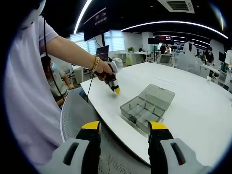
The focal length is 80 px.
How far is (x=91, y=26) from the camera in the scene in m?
0.737

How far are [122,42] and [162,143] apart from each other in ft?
19.051

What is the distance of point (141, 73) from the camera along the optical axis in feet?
2.677

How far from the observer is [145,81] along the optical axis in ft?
2.062

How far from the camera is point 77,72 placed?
2340mm

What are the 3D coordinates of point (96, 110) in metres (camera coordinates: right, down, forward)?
(-0.136, 0.117, 0.384)

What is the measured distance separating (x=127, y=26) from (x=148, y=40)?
1918 millimetres

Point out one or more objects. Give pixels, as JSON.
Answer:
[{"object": "desk", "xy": [203, 108]}]

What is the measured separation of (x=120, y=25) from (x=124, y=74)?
5.079 m

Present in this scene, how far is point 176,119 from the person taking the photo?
263 millimetres

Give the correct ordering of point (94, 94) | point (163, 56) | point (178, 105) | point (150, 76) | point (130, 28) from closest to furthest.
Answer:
point (178, 105) → point (94, 94) → point (150, 76) → point (163, 56) → point (130, 28)

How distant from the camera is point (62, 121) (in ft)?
0.439

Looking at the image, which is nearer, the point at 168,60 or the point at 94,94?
the point at 94,94

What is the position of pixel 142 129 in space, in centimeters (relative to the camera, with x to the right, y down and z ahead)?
(7.6, 15.3, 25.1)

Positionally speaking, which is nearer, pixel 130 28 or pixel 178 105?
pixel 178 105

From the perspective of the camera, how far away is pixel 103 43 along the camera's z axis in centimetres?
96.1

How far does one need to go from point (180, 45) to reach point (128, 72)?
6.035 m

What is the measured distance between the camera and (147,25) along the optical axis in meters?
3.713
